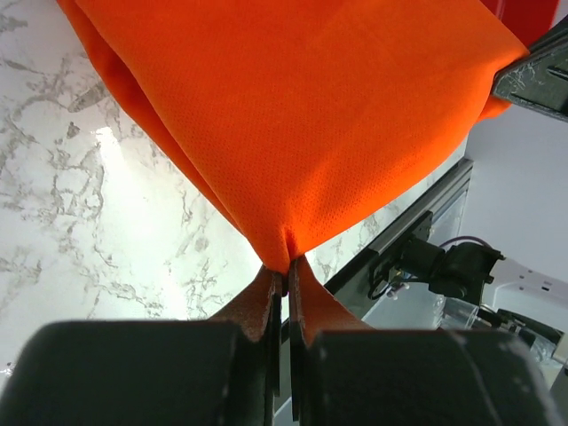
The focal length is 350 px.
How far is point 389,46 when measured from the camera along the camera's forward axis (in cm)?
16.9

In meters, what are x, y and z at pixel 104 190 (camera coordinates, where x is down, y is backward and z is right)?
(-0.015, -0.212, -0.113)

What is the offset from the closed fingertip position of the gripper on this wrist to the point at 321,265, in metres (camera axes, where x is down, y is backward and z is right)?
(0.046, -0.289, 0.043)

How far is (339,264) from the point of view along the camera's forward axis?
473 millimetres

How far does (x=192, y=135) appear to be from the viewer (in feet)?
0.41

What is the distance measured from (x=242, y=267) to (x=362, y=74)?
22.1 centimetres

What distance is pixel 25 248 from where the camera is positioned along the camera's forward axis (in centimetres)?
19.1

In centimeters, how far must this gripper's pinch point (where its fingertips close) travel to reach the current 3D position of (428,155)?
7.7

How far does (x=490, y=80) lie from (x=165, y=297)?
0.876ft

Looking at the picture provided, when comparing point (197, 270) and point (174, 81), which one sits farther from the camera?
point (197, 270)

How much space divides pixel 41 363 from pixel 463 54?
0.21 m

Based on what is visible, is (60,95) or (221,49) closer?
(221,49)

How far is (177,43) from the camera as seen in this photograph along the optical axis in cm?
14.0

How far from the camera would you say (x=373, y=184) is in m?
0.14

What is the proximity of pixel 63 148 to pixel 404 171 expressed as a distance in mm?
178

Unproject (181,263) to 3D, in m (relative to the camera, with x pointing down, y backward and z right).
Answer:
(0.039, -0.275, -0.085)

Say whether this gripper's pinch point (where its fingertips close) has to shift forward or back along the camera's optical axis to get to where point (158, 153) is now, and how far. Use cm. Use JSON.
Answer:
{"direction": "forward", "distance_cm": 8.0}

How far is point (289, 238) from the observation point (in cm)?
12.1

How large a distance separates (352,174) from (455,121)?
0.212ft

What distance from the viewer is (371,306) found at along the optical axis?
603mm

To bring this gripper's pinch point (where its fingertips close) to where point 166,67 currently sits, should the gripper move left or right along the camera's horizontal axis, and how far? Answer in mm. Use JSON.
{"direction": "left", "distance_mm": 46}

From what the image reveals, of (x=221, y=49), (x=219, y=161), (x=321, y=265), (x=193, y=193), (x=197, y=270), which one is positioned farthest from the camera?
(x=321, y=265)

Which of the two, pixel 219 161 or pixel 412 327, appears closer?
pixel 412 327

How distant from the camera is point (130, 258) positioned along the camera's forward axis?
0.791 ft

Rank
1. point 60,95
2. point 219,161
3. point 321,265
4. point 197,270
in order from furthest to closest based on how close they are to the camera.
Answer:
point 321,265, point 197,270, point 60,95, point 219,161

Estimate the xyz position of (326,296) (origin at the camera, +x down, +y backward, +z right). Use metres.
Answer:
(0.022, -0.094, 0.010)

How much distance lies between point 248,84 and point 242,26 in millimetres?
34
